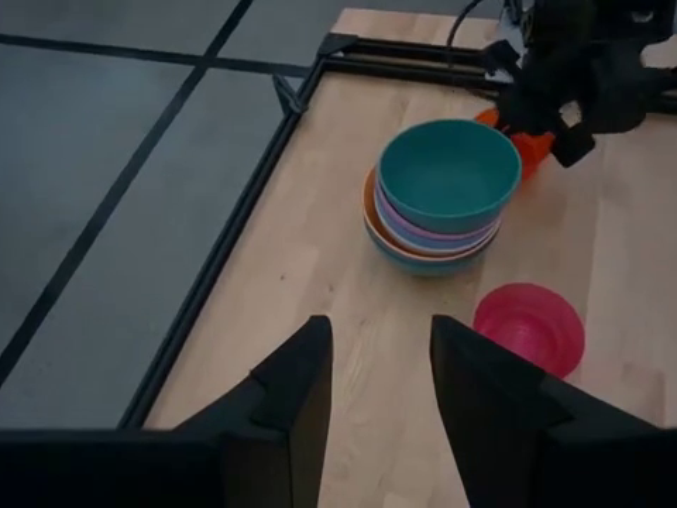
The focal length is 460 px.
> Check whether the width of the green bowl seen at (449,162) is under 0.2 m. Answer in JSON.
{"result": true}
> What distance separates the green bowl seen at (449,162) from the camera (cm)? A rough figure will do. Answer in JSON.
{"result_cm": 55}
